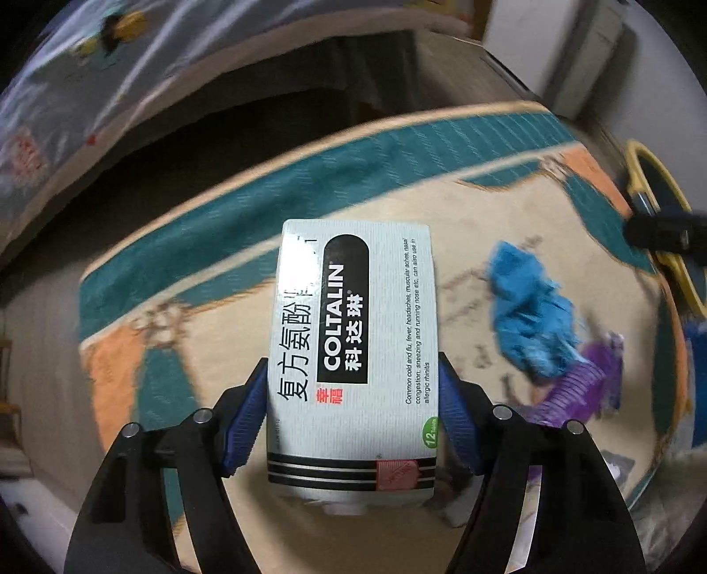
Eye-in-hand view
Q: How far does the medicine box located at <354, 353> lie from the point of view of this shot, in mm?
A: 105 mm
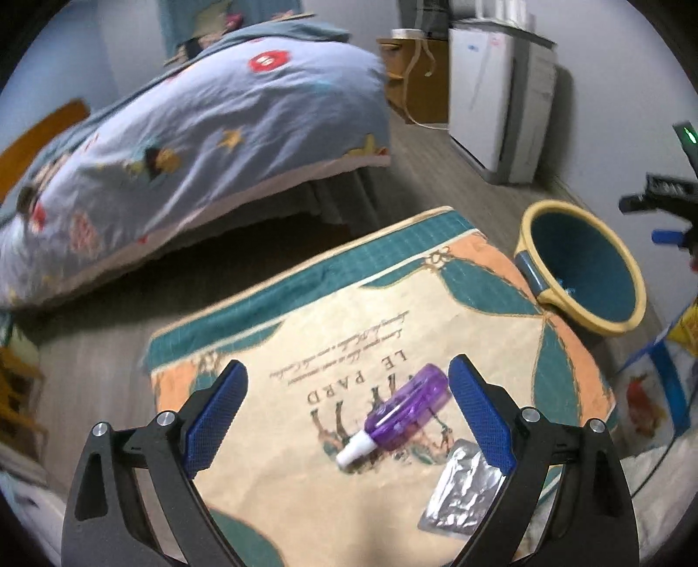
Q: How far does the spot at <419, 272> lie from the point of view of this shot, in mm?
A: 333 mm
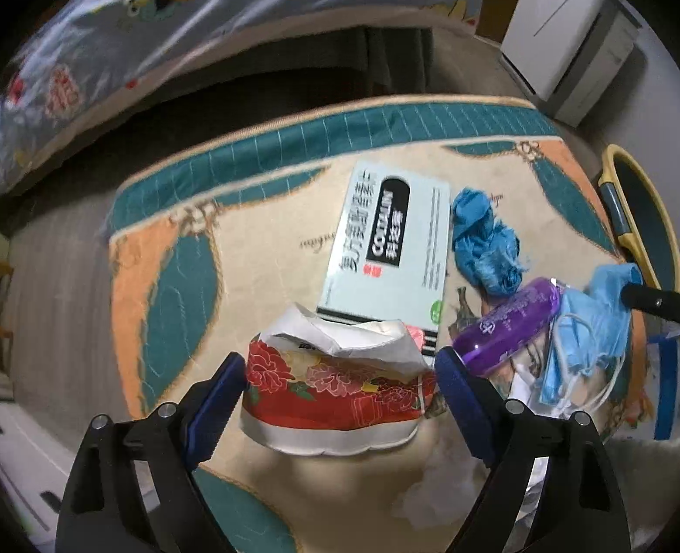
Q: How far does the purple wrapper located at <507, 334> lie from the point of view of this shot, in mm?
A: 133 mm
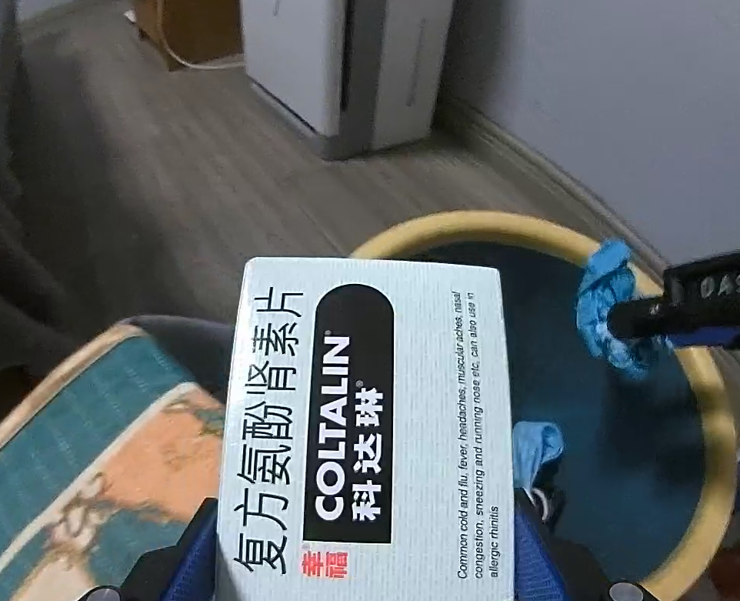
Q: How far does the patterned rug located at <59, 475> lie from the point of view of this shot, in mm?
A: 197 mm
